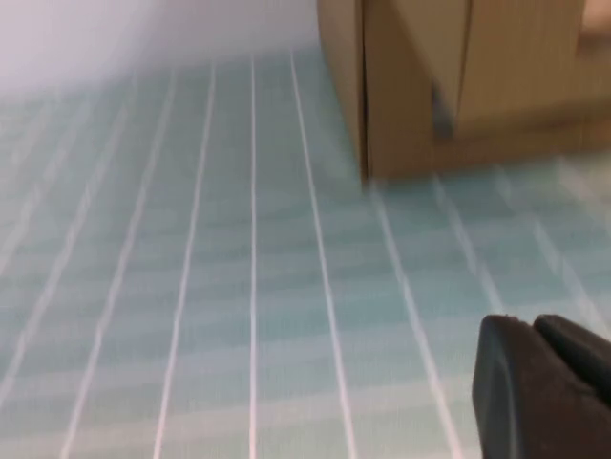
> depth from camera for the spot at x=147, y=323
Roughly 35.9 cm from the viewpoint.
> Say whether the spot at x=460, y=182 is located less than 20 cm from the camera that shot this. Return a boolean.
false
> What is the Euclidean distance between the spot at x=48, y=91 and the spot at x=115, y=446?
Just about 54.3 cm.
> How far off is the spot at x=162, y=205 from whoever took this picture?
I'd say 46.6 cm.
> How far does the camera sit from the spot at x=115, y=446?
29.1 cm or so.
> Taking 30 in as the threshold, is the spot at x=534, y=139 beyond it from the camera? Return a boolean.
false
